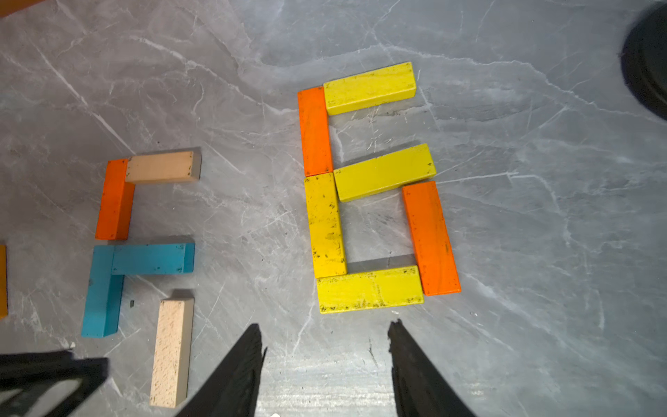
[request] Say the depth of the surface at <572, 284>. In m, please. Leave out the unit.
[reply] 0.189
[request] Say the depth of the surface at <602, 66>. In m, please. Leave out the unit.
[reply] 0.212
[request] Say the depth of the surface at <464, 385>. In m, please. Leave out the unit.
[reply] 0.191
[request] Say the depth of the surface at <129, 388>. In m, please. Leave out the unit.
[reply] 0.247
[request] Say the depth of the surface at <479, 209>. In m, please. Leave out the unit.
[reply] 0.211
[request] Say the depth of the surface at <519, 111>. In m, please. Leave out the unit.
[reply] 0.219
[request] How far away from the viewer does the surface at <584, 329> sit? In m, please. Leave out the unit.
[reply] 0.183
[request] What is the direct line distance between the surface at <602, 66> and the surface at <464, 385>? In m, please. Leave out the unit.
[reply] 0.290
